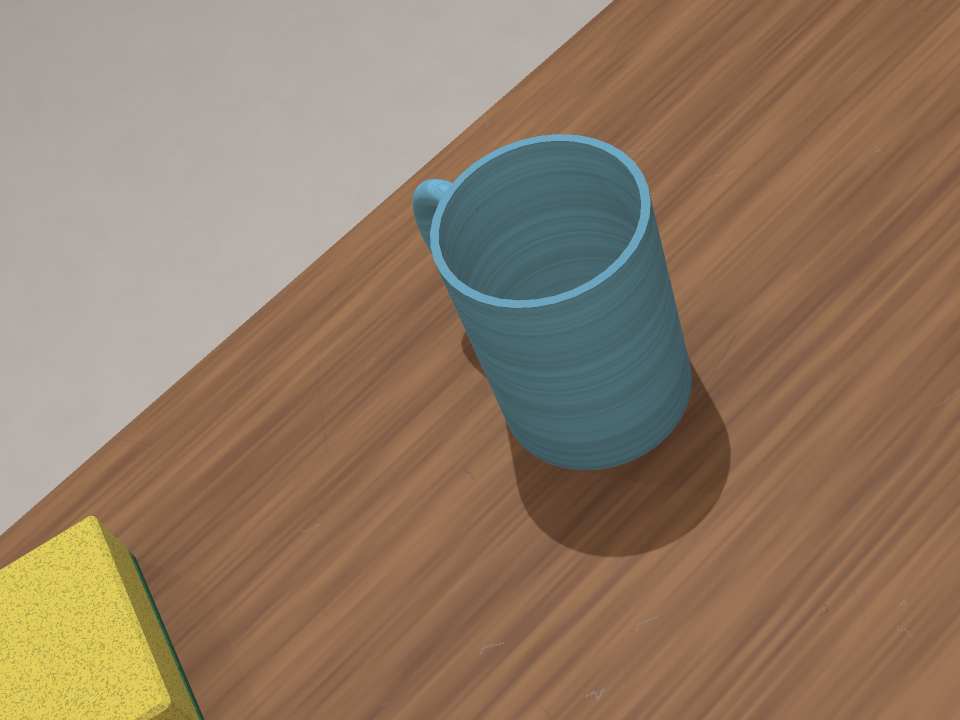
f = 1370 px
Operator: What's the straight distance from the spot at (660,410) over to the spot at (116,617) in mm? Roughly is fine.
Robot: 204
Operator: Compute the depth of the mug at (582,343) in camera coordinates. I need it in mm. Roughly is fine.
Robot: 440
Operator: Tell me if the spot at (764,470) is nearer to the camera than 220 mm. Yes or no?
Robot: No.
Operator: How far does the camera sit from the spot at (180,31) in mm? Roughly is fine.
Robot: 2081
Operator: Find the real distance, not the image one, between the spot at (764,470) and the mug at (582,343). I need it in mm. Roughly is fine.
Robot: 92
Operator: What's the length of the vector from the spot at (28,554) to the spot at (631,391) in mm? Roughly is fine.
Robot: 228
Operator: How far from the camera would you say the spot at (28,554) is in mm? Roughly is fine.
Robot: 501
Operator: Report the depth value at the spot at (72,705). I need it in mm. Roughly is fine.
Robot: 459
